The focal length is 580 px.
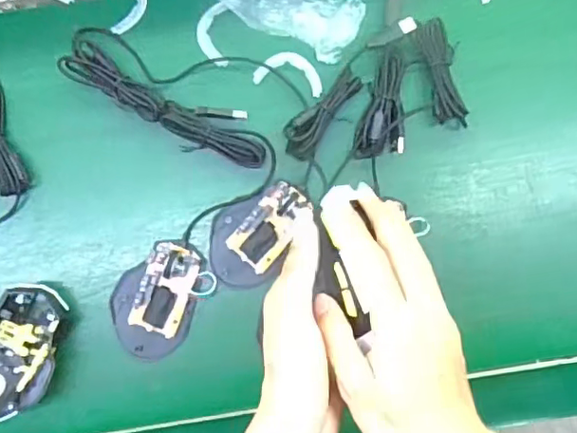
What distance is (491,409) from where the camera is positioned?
53.4 centimetres

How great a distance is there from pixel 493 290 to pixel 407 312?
23.7 centimetres

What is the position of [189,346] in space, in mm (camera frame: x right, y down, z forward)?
(-92, 120, 536)

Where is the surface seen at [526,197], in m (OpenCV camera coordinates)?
(0.221, -0.017, 0.536)

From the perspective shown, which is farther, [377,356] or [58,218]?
[58,218]

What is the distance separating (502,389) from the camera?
0.538 metres

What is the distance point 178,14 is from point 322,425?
0.438 m

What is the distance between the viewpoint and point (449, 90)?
1.713 ft

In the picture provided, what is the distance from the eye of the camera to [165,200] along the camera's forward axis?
54.7 cm

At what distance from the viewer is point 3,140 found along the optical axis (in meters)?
0.519

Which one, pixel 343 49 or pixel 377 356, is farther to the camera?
pixel 343 49

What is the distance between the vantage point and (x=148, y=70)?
0.536 metres

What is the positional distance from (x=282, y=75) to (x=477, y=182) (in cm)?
20.7

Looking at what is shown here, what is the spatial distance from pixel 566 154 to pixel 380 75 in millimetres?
191

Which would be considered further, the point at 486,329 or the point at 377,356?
the point at 486,329

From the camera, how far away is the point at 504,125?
1.767ft

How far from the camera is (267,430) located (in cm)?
31.8

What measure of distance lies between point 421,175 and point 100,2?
342 millimetres

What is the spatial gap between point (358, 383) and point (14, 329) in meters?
0.339

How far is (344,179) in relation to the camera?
52.8cm

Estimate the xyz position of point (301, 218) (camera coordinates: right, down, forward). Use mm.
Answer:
(8, 1, 340)
